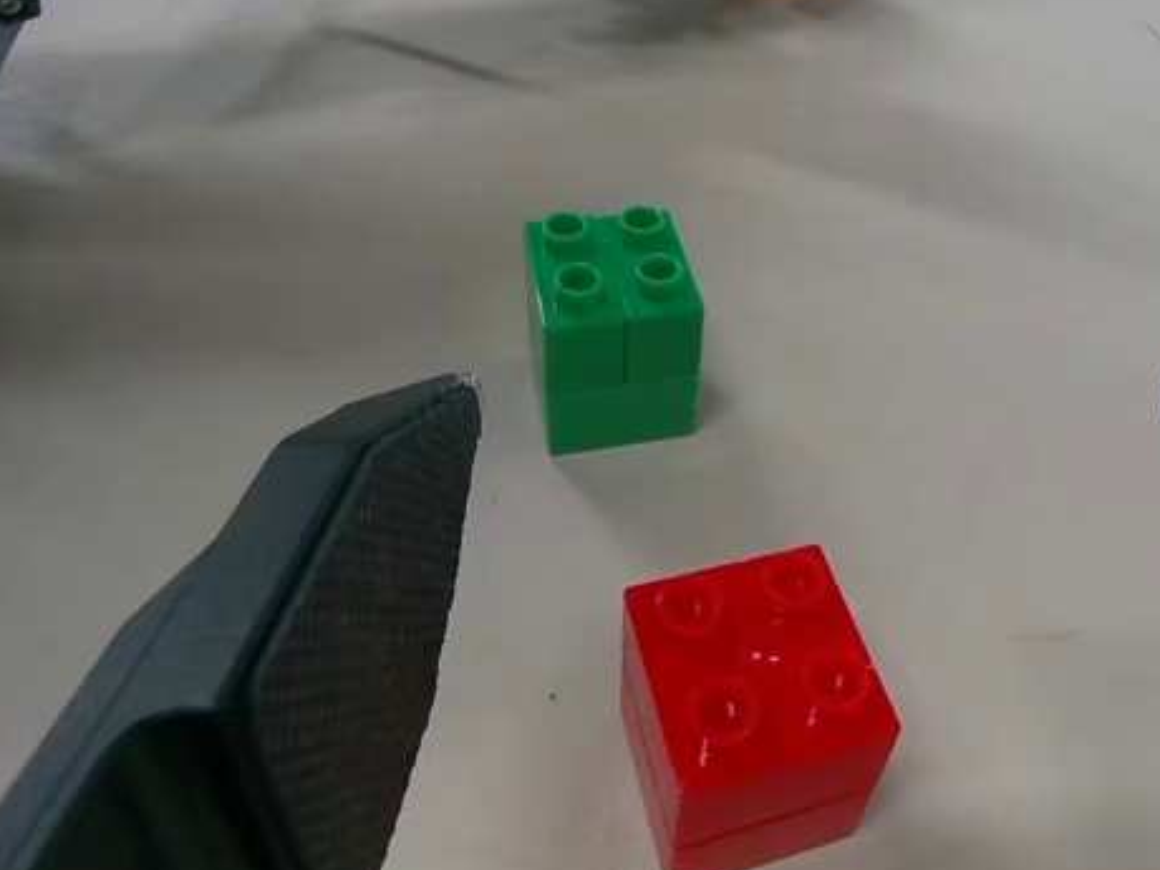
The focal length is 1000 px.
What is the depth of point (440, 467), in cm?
8.8
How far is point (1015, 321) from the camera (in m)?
0.251
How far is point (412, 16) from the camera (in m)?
0.337
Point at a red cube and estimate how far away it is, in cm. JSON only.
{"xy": [760, 707], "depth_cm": 13.9}
